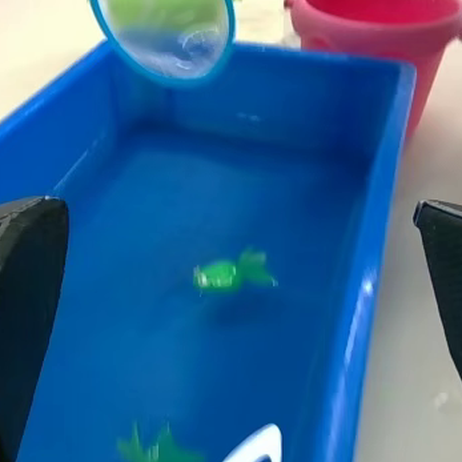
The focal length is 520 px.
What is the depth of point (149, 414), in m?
0.200
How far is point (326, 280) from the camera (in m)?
0.251
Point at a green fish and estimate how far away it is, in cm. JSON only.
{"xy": [221, 276], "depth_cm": 25.0}
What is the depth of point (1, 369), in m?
0.065
